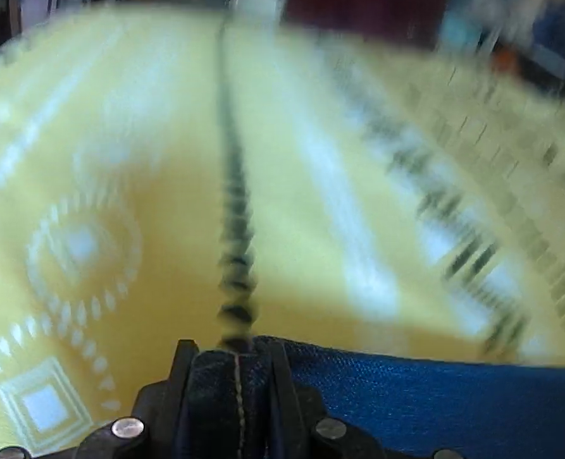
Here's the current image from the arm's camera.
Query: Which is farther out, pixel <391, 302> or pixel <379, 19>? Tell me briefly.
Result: Of pixel <391, 302> and pixel <379, 19>, the one sitting further away is pixel <379, 19>.
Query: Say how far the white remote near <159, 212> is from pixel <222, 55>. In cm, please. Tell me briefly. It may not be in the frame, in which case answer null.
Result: null
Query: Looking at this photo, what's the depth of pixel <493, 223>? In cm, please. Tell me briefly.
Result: In camera coordinates, pixel <493, 223> has a depth of 36.0 centimetres.
